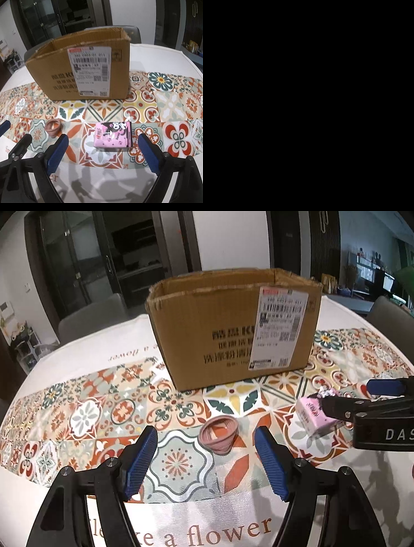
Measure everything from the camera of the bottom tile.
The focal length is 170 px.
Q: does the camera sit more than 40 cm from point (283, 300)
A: No
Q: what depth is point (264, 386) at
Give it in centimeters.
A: About 25.7 cm
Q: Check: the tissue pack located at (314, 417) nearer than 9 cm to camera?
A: No
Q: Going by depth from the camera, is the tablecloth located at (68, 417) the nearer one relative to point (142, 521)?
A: No
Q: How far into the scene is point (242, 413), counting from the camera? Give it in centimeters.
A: About 22.7 cm
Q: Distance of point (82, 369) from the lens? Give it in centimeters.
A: About 38.0 cm
